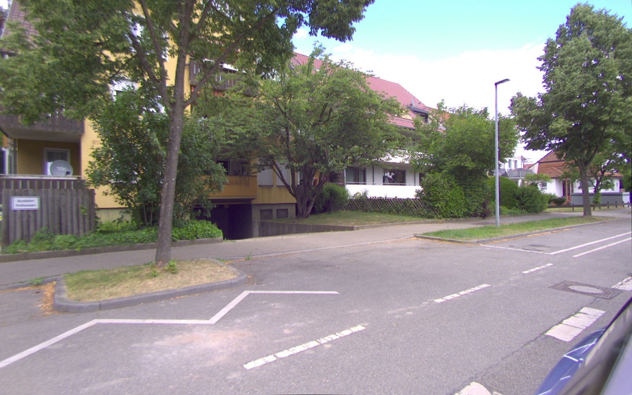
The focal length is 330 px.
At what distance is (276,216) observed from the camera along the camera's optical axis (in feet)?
61.0

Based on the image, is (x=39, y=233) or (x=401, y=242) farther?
(x=401, y=242)

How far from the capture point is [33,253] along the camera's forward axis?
7079mm

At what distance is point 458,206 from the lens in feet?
55.9

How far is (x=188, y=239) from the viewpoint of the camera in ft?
29.6

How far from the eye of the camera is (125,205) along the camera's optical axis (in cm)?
948

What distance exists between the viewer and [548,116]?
1997 centimetres

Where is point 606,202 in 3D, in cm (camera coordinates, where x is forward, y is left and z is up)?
(3181, -2872, -82)

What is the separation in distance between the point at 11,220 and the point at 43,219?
590 millimetres

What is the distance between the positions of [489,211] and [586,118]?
7513mm

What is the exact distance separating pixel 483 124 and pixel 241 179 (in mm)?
12005

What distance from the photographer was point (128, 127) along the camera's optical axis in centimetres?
856

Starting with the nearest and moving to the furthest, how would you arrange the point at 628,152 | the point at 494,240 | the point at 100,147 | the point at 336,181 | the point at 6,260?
the point at 6,260
the point at 100,147
the point at 494,240
the point at 336,181
the point at 628,152

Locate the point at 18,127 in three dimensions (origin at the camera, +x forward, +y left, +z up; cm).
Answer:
(1183, 1060, 229)

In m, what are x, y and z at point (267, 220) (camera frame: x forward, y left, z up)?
(16.92, 2.28, -1.32)

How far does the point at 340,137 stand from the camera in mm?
15075

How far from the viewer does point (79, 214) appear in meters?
8.48

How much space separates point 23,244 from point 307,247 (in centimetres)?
684

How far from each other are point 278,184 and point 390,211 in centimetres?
664

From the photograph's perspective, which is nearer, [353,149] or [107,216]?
[353,149]

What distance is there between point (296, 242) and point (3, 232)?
23.2 feet

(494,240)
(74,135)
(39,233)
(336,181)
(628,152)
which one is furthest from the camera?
(628,152)

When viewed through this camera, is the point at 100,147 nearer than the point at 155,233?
No
